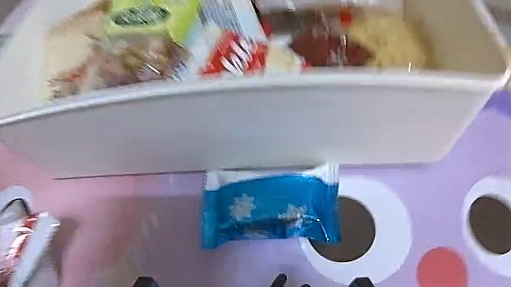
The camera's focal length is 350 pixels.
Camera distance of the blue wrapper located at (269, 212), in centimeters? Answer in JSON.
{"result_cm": 18.1}
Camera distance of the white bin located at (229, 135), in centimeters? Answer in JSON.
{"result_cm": 17.9}
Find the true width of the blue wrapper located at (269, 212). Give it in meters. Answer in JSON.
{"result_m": 0.037}
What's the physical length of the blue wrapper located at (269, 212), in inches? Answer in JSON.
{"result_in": 3.0}
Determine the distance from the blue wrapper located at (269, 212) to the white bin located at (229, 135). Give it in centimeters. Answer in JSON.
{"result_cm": 4.5}
